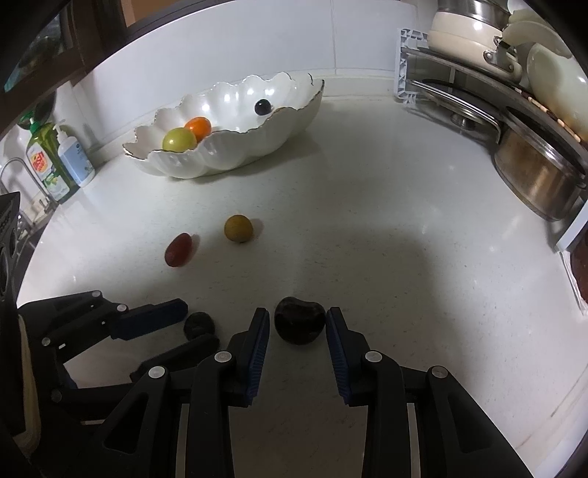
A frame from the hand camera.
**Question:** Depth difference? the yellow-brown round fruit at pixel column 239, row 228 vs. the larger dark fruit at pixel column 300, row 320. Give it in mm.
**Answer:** About 55 millimeters.

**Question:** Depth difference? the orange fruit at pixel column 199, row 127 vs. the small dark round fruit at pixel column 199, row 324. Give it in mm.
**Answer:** About 143 millimeters.

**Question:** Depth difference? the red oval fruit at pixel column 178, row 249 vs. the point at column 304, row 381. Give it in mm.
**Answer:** About 51 millimeters.

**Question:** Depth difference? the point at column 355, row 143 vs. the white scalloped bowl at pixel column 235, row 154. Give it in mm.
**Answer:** About 60 millimeters.

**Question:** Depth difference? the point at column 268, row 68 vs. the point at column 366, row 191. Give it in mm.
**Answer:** About 130 millimeters.

